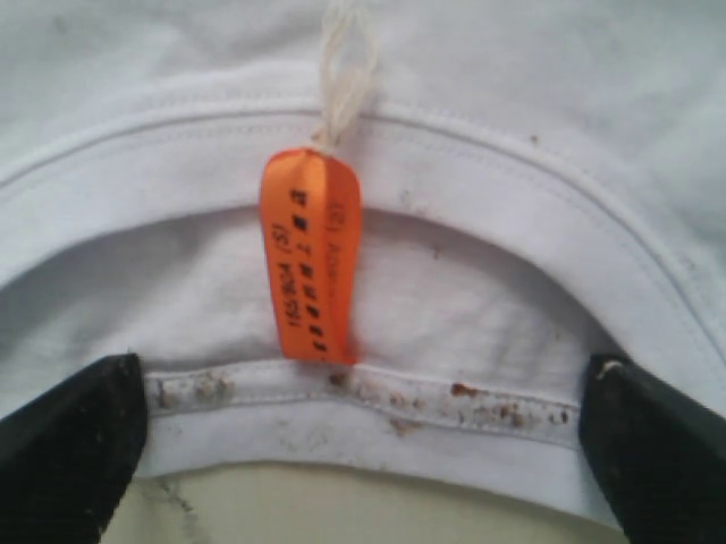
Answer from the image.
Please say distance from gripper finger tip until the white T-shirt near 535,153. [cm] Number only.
6.0
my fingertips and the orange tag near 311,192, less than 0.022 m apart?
No
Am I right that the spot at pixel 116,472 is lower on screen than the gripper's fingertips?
Yes
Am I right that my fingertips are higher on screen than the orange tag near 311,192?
No
